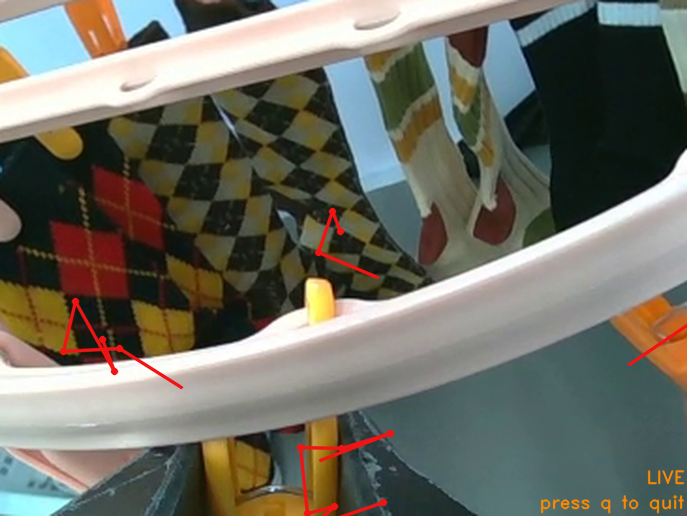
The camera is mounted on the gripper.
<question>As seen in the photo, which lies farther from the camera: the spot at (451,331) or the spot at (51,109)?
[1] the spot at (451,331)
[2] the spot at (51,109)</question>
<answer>2</answer>
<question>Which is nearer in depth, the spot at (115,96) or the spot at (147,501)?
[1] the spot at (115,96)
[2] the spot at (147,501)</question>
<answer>2</answer>
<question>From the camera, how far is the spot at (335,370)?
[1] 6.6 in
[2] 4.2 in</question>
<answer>2</answer>
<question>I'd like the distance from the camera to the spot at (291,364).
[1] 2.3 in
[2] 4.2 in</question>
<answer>2</answer>
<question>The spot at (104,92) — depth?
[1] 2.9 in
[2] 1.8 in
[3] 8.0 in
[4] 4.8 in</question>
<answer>3</answer>
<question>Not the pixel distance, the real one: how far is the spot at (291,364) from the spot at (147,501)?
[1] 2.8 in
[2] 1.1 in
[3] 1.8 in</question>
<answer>2</answer>
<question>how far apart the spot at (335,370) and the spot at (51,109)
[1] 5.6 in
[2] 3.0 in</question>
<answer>1</answer>
